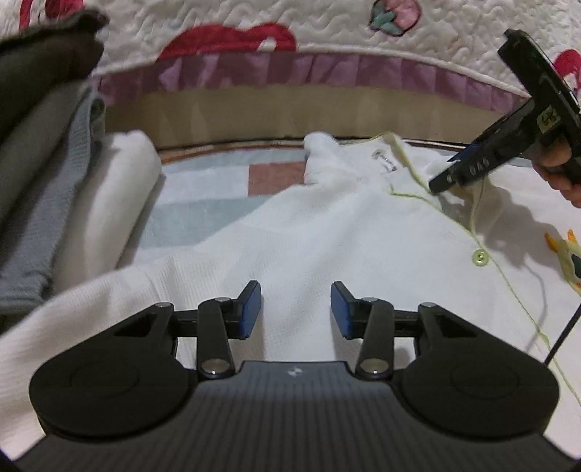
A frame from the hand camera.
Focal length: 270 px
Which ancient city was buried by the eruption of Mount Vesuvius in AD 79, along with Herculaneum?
Pompeii
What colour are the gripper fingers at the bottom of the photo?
Black
Determine whether the spot at pixel (416, 370) or the spot at pixel (86, 233) is closer to the camera.
The spot at pixel (416, 370).
The spot at pixel (276, 283) — depth? (in cm)
18.9 cm.
Which of the spot located at (326, 236) and the spot located at (385, 161) is at the greater distance from the camera?
The spot located at (385, 161).
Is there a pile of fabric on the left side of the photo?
Yes, there is
Quick one: the spot located at (218, 188) nearer the lens than the green button located at (480, 258)?
No.
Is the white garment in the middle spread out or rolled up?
Spread out
